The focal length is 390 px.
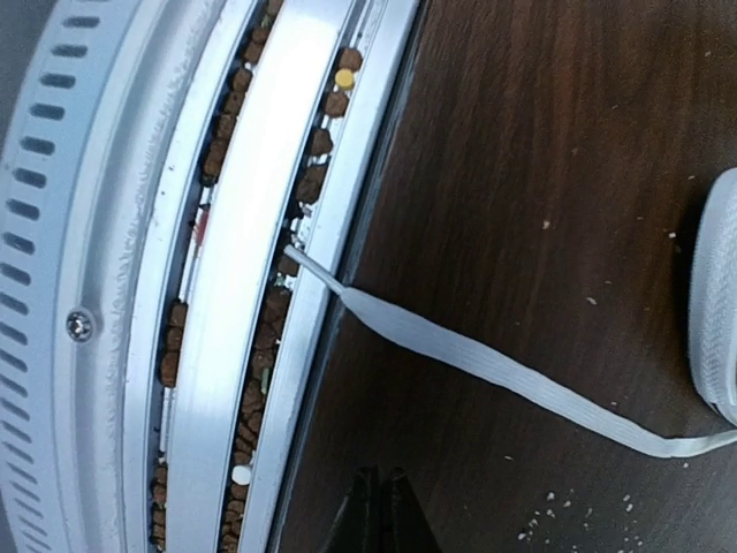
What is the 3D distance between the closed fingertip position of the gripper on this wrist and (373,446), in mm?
28

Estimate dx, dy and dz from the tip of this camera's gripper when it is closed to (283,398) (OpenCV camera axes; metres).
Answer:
(-0.029, -0.016, 0.022)

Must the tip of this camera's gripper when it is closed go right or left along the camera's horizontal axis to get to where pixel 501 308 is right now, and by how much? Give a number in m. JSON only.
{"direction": "right", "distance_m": 0.039}

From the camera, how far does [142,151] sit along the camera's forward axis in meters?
0.10

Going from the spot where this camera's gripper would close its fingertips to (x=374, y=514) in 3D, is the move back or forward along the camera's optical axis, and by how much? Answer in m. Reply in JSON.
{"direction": "back", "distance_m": 0.020}

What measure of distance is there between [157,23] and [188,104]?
0.107 ft

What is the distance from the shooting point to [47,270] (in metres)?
0.10

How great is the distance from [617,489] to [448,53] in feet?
0.64

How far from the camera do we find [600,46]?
112 millimetres

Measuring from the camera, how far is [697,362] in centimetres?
11.8

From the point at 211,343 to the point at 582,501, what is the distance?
16.5cm

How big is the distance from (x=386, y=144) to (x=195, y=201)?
0.06m

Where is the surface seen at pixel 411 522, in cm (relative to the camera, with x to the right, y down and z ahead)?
(0.7, 4.8, 6.5)

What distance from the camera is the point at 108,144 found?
0.10 meters

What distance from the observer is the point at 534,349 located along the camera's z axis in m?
0.12

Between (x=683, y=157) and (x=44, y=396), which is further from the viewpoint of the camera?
(x=683, y=157)

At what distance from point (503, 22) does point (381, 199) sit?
0.08 meters

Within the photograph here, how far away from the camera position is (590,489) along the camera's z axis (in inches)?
5.36

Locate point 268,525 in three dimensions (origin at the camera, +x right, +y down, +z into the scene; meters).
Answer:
(-0.039, 0.093, 0.120)

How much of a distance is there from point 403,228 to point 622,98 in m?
0.10

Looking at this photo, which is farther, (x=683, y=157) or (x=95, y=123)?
(x=683, y=157)

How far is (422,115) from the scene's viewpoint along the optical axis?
10.9 centimetres

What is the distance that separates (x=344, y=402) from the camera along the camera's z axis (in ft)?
0.39

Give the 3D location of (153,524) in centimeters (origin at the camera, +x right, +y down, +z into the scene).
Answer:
(-8.9, 10.2, 11.8)
